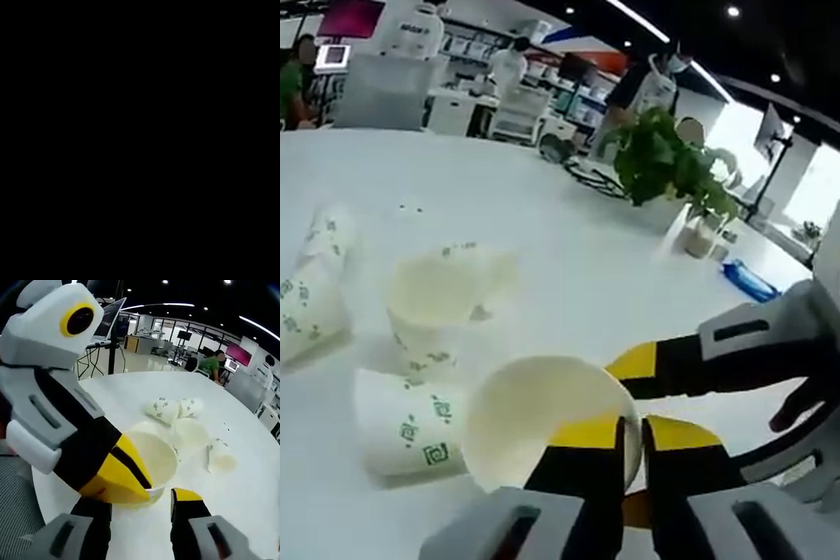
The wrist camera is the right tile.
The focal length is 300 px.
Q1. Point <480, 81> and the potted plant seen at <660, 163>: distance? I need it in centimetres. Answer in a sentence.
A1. In the real scene, point <480, 81> and the potted plant seen at <660, 163> are separated by 288.4 cm, point to point.

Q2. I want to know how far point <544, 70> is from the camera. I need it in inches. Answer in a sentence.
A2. Measured from the camera, point <544, 70> is 134.2 in away.

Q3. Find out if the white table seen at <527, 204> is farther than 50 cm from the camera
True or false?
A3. True

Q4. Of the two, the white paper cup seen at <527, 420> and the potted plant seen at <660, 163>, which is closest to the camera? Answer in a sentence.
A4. In the depth comparison of the white paper cup seen at <527, 420> and the potted plant seen at <660, 163>, the closer one is the white paper cup.

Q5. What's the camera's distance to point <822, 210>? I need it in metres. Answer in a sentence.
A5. The estimated depth of point <822, 210> from the camera is 3.333 m.

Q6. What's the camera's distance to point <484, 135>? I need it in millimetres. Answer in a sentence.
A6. The z-distance from the camera to point <484, 135> is 2419 mm.

